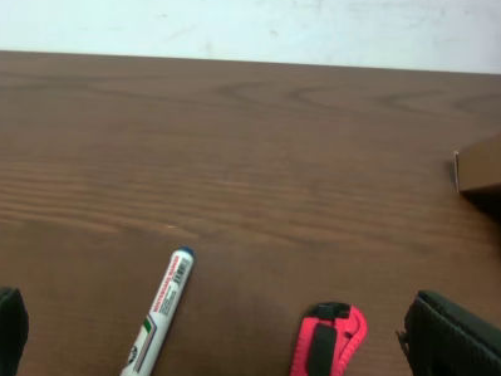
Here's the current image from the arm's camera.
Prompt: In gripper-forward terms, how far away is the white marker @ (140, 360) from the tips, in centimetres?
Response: 8.2 cm

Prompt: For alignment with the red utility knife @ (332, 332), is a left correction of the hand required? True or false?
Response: false

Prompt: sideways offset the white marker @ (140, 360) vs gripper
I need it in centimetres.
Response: left: 3.8 cm

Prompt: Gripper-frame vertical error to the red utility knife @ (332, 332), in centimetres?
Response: down: 11.9 cm

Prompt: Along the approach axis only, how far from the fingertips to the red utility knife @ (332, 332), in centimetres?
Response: 10.1 cm

